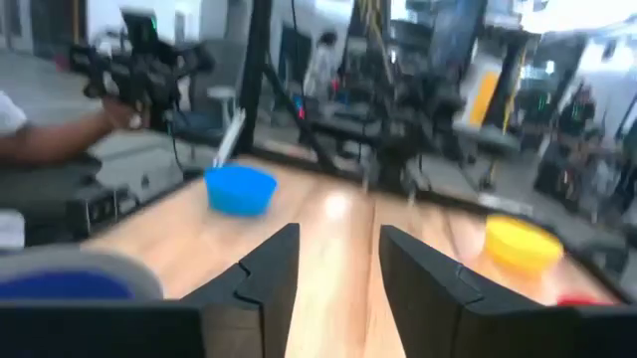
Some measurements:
Need to know the nearer one: pixel x=112, y=261 or pixel x=362, y=123.
Pixel x=112, y=261.
Tell me the distance from the viewpoint to pixel x=587, y=146. (Unit: cm)
387.7cm.
Tell me which of pixel x=143, y=275 and pixel x=240, y=142 sits nearer to the lens.
Pixel x=143, y=275.
How far back from the lens is pixel x=225, y=287 in cm?
6.3cm.
Work out how far pixel x=20, y=279 is from the camera's viewpoint. (Unit: cm)
24.5cm.
